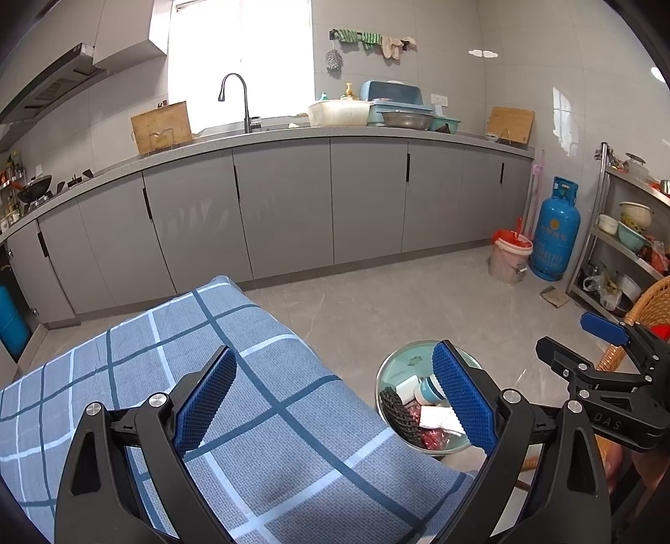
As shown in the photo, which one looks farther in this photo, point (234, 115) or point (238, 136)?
point (234, 115)

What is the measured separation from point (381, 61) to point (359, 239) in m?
1.340

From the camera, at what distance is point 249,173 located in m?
1.023

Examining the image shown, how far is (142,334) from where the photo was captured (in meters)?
0.364

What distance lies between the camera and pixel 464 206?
145.3 centimetres

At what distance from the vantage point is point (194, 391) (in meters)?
0.073

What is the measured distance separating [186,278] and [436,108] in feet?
5.706

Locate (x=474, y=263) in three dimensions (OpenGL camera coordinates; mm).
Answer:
(940, 74, -1525)

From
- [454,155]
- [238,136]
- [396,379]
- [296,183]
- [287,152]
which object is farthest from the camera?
[454,155]

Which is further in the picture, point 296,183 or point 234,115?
point 234,115

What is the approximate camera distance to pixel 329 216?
1.242 meters

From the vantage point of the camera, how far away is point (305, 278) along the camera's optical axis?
4.583 ft

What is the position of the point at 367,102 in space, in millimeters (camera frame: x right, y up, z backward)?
(166, 818, -1028)

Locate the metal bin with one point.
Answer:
(387, 376)

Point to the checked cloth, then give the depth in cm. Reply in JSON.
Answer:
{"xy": [234, 397], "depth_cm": 28.4}

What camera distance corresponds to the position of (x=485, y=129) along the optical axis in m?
1.800

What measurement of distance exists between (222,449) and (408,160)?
1.354 meters

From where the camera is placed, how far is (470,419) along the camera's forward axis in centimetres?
6.9

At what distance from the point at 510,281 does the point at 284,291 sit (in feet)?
4.322
